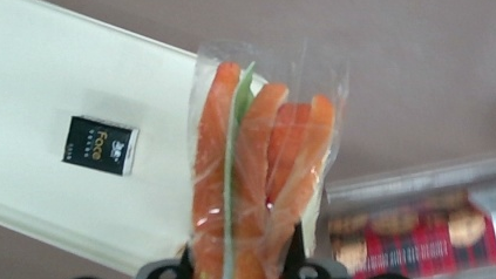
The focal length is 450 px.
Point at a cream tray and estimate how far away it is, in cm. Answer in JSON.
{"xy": [19, 103], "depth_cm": 54.0}
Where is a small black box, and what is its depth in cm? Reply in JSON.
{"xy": [100, 145], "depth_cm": 50.6}
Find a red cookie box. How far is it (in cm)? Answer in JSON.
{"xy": [450, 226], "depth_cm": 40.9}
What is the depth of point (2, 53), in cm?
54.2
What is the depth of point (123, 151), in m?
0.505
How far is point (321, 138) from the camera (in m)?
0.146
